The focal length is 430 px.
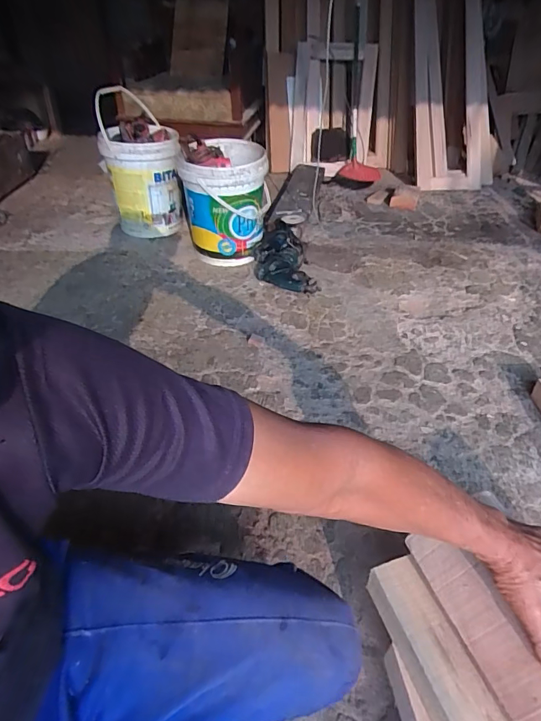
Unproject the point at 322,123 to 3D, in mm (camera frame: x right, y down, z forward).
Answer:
(272, -1237, 2262)

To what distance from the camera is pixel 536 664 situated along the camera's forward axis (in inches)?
17.67

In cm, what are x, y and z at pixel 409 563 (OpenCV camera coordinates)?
(18.8, 27.5, 59.0)

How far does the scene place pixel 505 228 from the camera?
6.273 ft

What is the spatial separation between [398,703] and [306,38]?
2.765 metres

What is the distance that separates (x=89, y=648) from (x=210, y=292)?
3.868ft

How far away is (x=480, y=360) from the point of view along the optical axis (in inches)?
49.12

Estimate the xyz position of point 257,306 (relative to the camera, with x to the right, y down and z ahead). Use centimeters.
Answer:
(-4.3, -17.8, 143.3)

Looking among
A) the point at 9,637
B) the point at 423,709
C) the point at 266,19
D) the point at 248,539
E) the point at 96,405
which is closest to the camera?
the point at 96,405

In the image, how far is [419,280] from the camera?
157.5cm

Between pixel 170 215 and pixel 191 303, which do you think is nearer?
pixel 191 303

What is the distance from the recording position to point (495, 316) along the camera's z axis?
142.4 cm

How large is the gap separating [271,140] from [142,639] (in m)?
2.429

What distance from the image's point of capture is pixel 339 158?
2.317 meters

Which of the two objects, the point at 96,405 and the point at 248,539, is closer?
the point at 96,405

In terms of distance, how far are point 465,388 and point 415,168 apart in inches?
61.00

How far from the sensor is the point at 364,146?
2.263 meters

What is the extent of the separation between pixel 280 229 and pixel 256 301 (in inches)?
13.67

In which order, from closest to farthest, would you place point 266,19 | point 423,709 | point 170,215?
point 423,709
point 170,215
point 266,19

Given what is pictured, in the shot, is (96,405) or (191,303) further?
(191,303)

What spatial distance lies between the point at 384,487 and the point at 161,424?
0.214m

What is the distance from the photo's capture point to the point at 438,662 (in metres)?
0.515

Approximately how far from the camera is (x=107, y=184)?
2205 mm
